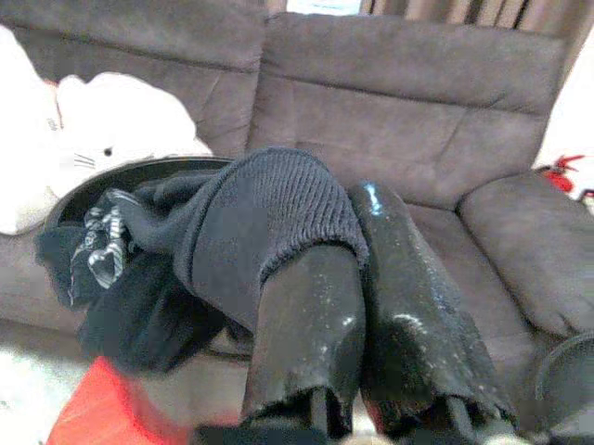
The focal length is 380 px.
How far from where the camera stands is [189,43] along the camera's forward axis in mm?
1062

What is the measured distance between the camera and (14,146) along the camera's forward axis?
78.0 cm

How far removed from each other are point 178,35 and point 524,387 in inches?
48.20

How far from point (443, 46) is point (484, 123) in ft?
0.80

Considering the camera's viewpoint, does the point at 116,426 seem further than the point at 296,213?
Yes

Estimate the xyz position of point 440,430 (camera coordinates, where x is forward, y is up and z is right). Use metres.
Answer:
(0.061, -0.034, 0.023)

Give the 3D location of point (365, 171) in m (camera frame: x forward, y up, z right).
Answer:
(1.082, 0.137, 0.191)

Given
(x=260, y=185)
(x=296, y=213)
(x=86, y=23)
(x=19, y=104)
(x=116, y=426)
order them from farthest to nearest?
1. (x=86, y=23)
2. (x=19, y=104)
3. (x=116, y=426)
4. (x=260, y=185)
5. (x=296, y=213)

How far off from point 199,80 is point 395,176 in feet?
2.06

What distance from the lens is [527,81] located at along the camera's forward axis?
1045mm

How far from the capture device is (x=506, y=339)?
2.485ft

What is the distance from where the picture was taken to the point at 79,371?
978 millimetres

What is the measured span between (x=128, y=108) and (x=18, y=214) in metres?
0.31

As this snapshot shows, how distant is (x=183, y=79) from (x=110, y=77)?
0.21m

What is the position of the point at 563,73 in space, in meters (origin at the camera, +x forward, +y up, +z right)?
(1.066, 0.415, 0.751)

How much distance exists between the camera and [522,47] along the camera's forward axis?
40.89 inches

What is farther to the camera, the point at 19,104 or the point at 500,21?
the point at 500,21

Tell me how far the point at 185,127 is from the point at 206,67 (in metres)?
0.32

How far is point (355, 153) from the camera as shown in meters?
1.08

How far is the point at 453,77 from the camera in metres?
1.06

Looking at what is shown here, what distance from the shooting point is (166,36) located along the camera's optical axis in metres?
1.05

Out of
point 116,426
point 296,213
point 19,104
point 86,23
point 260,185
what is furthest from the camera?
point 86,23

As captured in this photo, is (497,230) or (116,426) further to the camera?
(497,230)
